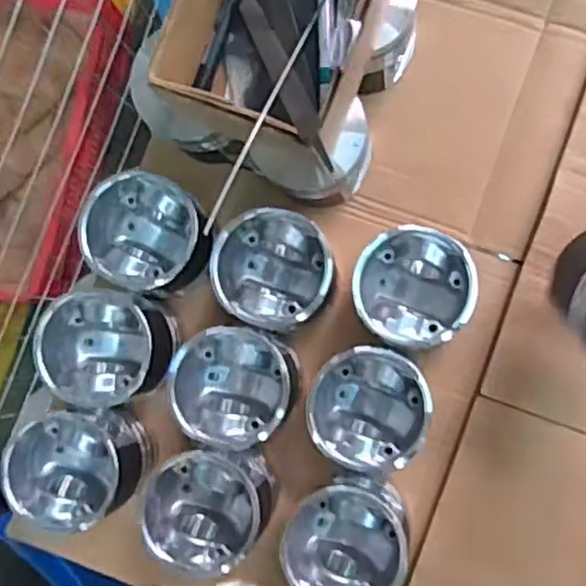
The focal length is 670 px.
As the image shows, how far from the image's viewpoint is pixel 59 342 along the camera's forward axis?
2.224 ft

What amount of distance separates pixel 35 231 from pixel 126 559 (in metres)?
0.897

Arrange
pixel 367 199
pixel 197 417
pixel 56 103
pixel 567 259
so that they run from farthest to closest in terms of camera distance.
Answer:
pixel 56 103 > pixel 367 199 > pixel 197 417 > pixel 567 259

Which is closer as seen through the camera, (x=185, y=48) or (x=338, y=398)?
(x=185, y=48)

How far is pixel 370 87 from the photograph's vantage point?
2.279 feet

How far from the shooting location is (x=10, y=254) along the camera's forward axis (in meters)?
1.434

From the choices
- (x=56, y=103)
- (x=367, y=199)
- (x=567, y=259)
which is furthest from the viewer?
(x=56, y=103)

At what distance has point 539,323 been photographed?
650 mm

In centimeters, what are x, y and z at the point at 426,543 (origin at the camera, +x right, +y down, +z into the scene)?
(13.5, 25.3, 65.3)

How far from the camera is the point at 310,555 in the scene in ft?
2.036

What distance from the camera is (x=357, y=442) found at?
60.5 centimetres

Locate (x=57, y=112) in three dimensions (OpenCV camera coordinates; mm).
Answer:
(-452, -349, 1373)

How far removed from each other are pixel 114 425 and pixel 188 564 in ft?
0.512

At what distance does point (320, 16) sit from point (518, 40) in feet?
0.794

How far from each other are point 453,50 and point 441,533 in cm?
51.4

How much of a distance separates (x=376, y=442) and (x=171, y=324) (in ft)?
0.810

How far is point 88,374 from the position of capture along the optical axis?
662 mm

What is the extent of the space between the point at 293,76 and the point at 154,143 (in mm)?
244

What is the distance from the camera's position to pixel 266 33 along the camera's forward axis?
0.596 m

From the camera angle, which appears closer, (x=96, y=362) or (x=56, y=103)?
(x=96, y=362)

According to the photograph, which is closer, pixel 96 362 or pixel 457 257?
pixel 457 257

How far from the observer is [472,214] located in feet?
2.298

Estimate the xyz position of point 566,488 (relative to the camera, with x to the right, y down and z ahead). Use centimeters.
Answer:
(28.1, 20.2, 65.4)
